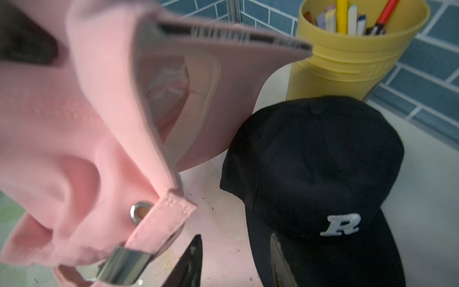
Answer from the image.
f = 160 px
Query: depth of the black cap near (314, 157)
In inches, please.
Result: 6in
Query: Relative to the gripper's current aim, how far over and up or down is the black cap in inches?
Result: right 3in; up 0in
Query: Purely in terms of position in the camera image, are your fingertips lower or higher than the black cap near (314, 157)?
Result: lower
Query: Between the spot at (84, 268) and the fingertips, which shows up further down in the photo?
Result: the spot at (84, 268)
